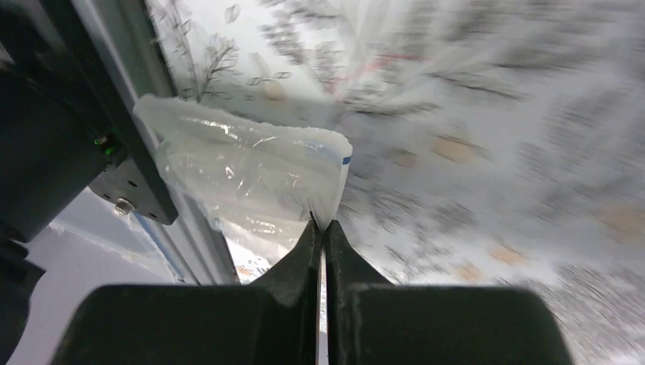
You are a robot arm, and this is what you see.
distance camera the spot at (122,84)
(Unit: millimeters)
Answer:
147
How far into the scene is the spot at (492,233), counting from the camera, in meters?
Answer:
0.139
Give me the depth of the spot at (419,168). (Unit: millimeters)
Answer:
124
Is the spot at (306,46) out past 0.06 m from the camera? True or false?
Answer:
True.
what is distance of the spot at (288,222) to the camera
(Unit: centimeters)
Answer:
15.3
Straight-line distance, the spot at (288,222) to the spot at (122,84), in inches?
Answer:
3.8
